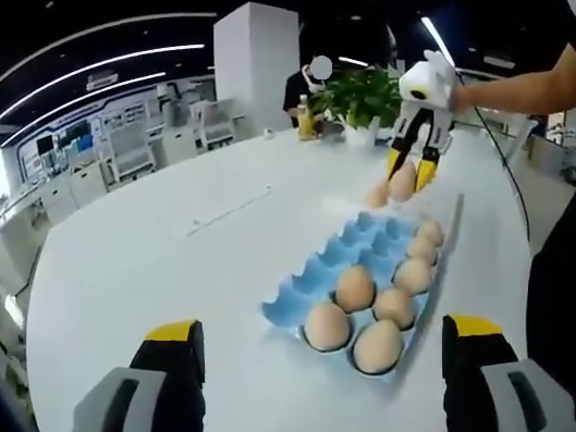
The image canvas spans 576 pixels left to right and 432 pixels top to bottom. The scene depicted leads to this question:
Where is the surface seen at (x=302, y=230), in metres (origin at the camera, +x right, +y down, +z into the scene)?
(0.023, 0.023, 0.384)

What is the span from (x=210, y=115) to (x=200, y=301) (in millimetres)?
2704

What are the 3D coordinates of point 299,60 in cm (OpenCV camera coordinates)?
(10.9, -243.4, 303.7)

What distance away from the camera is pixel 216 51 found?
281.7 centimetres

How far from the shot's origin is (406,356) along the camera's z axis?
17.2cm

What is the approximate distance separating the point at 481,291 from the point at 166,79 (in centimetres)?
578.2

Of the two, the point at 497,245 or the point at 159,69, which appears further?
the point at 159,69

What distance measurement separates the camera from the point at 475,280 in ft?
0.747

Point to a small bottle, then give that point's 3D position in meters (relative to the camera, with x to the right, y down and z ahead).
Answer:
(305, 118), at (0.068, -0.429, 0.950)

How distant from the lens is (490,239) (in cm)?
28.8

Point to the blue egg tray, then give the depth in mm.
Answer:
(344, 245), 300 mm

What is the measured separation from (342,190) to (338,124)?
22.01 inches

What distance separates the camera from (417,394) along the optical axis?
13.4 cm

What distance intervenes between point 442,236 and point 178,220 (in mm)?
494

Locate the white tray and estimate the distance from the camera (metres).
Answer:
(344, 206), 0.439 metres

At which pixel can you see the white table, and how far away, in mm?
(159,264), 335 mm

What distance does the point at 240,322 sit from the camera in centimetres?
23.7

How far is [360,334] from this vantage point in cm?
17.5

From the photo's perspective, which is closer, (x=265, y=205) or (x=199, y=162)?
(x=265, y=205)

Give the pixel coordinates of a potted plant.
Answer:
[360,101]

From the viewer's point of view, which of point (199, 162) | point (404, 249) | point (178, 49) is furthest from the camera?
point (178, 49)

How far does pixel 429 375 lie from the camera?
5.77 inches
